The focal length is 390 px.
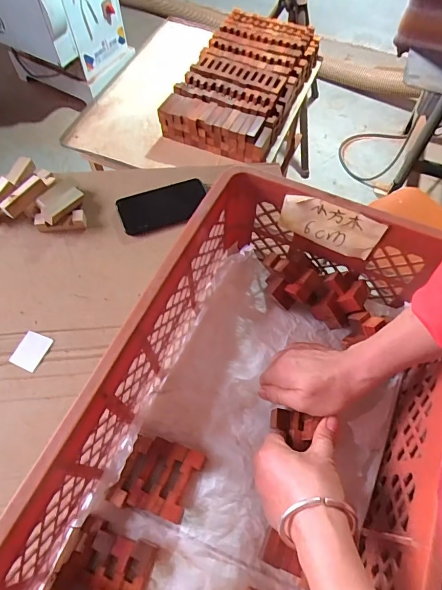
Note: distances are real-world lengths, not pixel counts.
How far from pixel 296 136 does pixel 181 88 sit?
642 millimetres

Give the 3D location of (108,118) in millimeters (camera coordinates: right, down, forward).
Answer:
(-318, -498, 1092)

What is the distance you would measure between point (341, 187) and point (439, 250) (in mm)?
1415

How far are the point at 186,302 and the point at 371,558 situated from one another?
345 mm

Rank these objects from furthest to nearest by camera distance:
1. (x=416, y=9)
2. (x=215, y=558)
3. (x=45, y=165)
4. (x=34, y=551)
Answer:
(x=45, y=165) → (x=416, y=9) → (x=215, y=558) → (x=34, y=551)

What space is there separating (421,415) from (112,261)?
489 mm

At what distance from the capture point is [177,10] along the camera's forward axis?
207.2cm

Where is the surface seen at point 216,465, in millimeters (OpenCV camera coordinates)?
(-6, 209, 476)

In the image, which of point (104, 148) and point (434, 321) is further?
point (104, 148)

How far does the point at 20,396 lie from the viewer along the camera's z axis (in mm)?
543

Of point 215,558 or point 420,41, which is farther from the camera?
point 420,41

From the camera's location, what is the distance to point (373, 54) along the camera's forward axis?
225.0 cm

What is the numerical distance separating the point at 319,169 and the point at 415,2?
0.714 metres

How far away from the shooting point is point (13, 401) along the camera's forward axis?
0.539m

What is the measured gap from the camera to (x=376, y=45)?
2271mm

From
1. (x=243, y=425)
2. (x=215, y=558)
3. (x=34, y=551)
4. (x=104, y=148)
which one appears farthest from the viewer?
(x=104, y=148)

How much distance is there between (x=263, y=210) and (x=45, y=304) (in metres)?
0.363

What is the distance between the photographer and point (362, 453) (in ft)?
1.536

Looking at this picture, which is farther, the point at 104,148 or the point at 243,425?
the point at 104,148

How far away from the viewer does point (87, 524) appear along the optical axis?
43.9cm

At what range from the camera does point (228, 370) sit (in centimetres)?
53.6

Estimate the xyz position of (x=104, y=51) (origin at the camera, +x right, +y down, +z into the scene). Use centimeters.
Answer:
(-53.9, -112.6, 179.4)

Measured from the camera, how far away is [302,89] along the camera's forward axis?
1.186 metres
